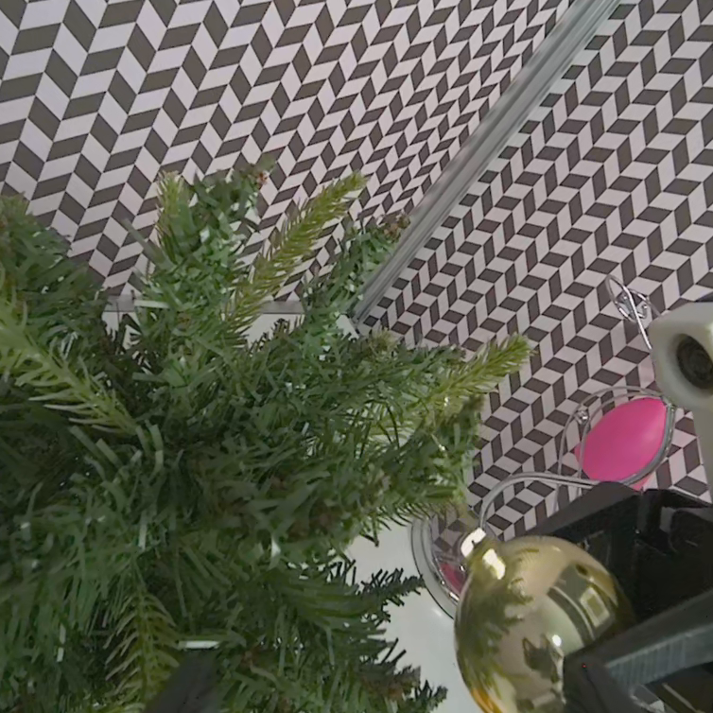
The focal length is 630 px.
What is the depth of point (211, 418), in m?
0.187
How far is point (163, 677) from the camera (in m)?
0.188
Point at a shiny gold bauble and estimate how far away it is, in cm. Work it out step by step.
Pixel: (545, 600)
Opposite edges: (477, 703), (572, 544)
Size in pixels = sqrt((572 - 477)^2 + (703 - 544)^2) = 185 px
Actual size ≈ 5.4 cm
Distance from the camera = focal length * actual size / size in pixels = 630 * 5.4 / 185 = 18.4 cm
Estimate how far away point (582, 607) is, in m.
0.187
